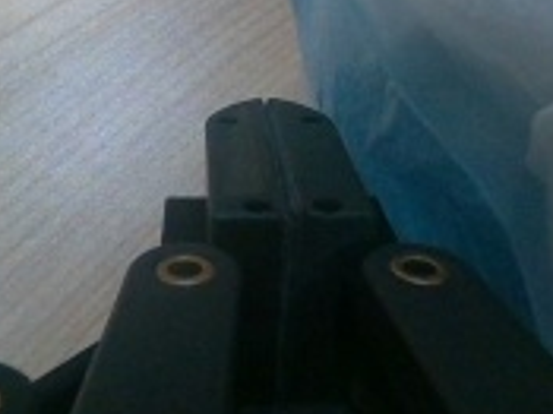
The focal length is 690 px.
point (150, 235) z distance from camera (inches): 5
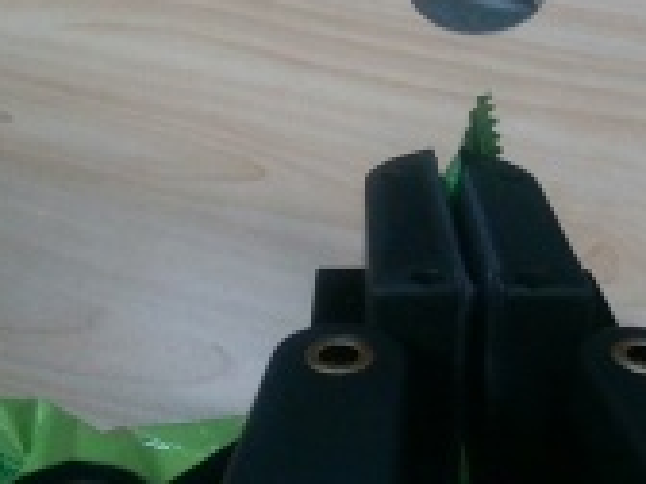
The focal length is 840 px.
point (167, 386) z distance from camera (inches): 9
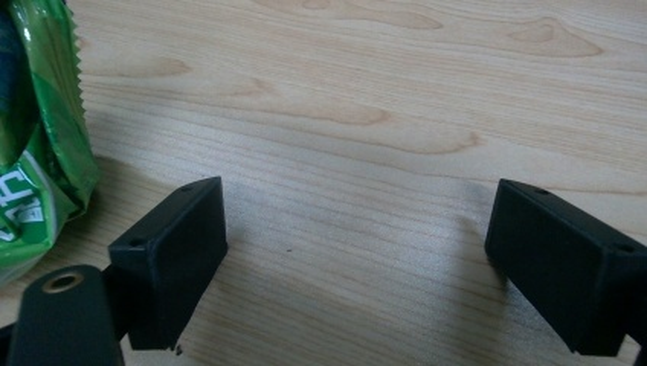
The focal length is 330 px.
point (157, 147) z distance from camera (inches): 5
